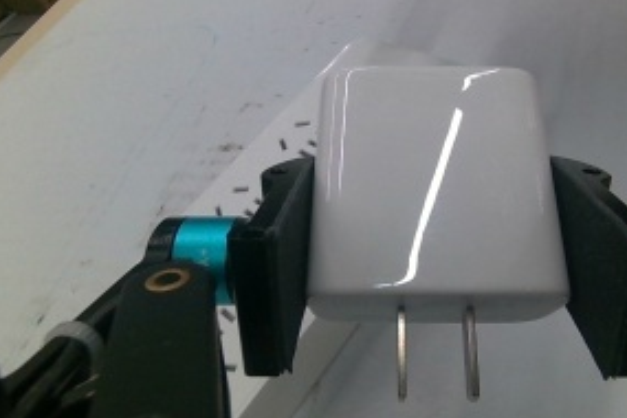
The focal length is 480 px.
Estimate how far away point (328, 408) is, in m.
0.175
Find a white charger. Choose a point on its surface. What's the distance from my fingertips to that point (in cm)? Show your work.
Where the fingertips would meet: at (428, 220), depth ≈ 11.4 cm
White charger: at (436, 240), depth ≈ 7.6 cm
Forward = object depth - fingertip depth = 7.6 - 11.4 = -3.8 cm
Right of the fingertips ≈ -0.2 cm
Down from the fingertips ≈ 0.1 cm
Total distance = sqrt(forward^2 + right^2 + down^2) = sqrt((-3.8)^2 + (-0.2)^2 + 0.1^2) = 3.8 cm
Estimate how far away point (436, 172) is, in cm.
8.1
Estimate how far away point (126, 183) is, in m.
0.278
